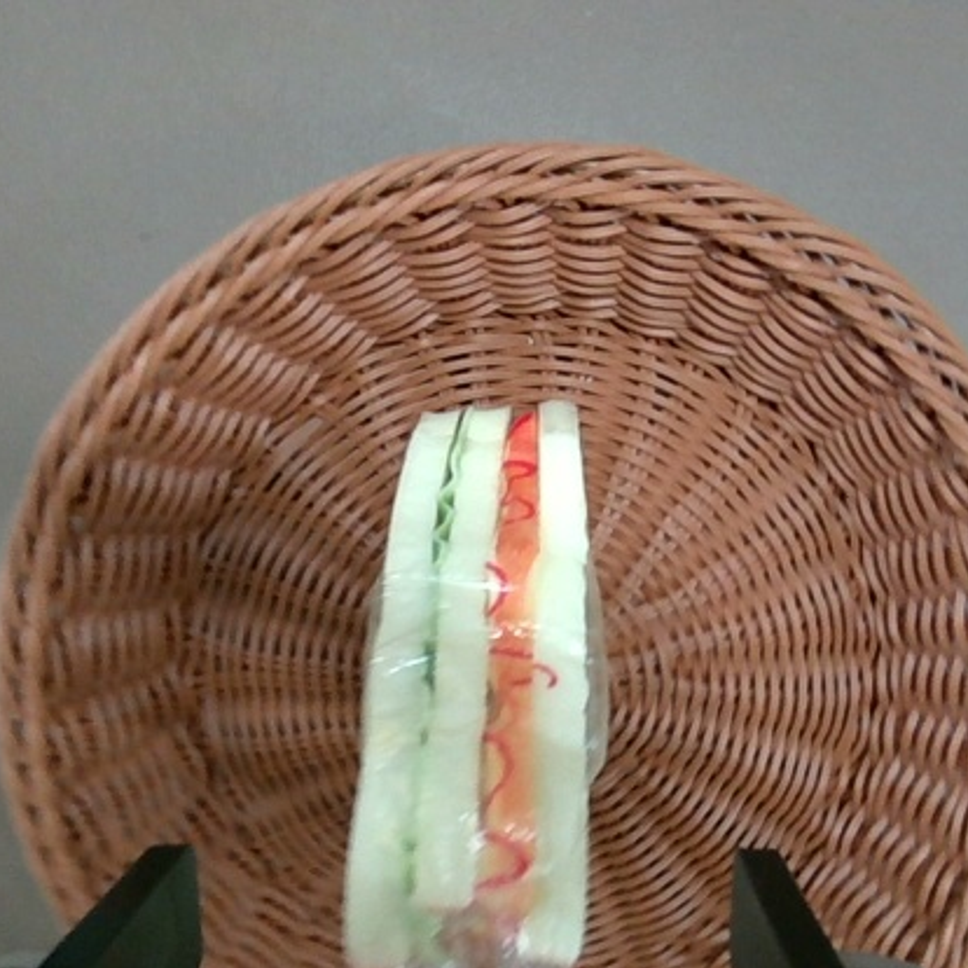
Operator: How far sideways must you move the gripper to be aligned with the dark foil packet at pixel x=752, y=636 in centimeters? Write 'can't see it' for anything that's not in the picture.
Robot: can't see it
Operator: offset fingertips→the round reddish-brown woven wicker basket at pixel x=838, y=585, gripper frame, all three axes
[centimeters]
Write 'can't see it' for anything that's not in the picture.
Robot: 10.6 to the right / 2.8 up / 12.4 forward
